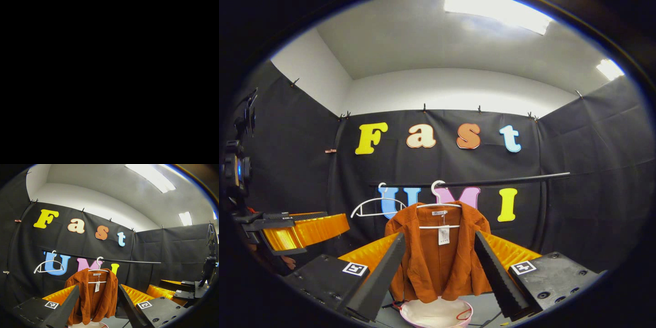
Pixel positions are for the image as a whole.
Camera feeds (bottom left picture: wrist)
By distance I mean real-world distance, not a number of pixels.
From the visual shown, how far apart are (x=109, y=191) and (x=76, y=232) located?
1962 millimetres

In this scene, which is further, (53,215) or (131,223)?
(131,223)

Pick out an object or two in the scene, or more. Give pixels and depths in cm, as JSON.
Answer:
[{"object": "rail", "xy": [114, 260], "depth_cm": 48.9}, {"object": "hanging jacket", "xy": [93, 294], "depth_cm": 45.2}]

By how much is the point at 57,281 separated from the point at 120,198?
275.0cm

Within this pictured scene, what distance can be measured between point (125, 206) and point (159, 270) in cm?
219.5

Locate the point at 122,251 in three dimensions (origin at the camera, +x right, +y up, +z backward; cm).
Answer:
(21.5, -10.6, -129.7)

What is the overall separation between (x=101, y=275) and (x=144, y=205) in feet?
8.776

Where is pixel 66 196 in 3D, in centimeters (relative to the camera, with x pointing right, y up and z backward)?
(-96.9, 138.4, -141.1)

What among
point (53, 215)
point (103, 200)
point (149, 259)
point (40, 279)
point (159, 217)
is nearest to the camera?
point (40, 279)

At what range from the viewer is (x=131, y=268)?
1250 mm

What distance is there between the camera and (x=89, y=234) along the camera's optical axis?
1.087 m

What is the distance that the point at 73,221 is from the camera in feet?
3.290

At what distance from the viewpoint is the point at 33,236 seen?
0.651 m

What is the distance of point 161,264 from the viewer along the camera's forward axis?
38.70 inches

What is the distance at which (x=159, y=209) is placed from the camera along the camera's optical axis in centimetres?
209.1

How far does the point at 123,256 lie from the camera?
1.285 meters

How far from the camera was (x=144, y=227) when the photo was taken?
2.331 metres

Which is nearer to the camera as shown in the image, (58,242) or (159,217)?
(58,242)
